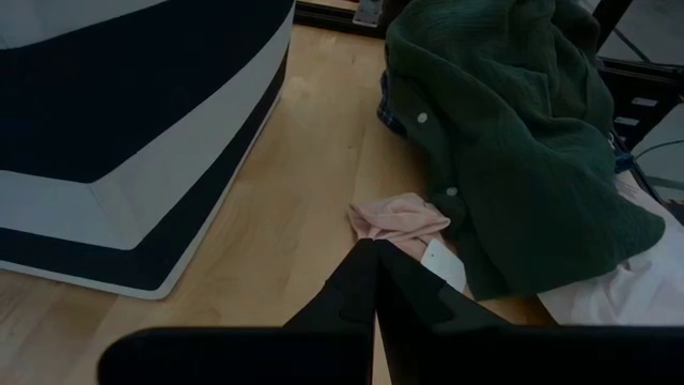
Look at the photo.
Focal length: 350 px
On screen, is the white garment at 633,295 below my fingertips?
Yes

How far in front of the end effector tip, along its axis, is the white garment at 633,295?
Approx. 4 inches

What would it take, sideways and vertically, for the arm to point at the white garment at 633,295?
Right 7 inches, down 3 inches

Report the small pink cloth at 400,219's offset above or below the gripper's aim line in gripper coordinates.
Down 3 inches

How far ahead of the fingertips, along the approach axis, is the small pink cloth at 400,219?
Approx. 8 inches

